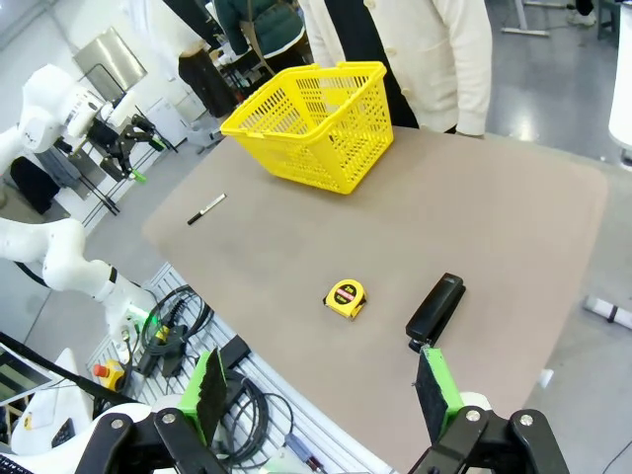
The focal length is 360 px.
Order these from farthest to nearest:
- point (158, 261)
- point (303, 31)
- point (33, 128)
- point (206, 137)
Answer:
point (206, 137)
point (158, 261)
point (303, 31)
point (33, 128)

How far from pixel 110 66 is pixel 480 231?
4.455 metres

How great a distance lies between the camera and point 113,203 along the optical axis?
391.4 centimetres

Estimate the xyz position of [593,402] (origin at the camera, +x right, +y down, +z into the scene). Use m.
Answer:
(0.931, 0.526, 0.854)

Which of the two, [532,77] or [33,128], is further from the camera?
[532,77]

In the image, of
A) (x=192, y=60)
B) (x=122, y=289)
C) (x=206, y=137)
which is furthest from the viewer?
(x=206, y=137)

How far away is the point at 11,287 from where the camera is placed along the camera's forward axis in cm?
326.7

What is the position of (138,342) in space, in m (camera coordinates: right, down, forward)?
(-0.529, 0.290, 0.958)

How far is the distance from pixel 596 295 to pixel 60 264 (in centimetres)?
175.9

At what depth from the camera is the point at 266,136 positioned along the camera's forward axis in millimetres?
680

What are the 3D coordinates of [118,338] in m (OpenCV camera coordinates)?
(-0.613, 0.290, 0.979)

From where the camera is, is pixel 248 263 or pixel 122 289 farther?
pixel 122 289

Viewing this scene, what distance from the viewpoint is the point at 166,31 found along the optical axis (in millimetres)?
2263

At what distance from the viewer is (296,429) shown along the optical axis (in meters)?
0.633

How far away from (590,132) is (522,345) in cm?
194.9

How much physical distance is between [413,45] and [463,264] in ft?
1.597

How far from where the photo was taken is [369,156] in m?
0.735

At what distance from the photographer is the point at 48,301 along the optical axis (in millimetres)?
3648

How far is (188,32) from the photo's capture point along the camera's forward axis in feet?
7.705

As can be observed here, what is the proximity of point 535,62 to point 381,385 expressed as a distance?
286.0 cm

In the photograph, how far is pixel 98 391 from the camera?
619 millimetres

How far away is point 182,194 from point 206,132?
112.22 inches
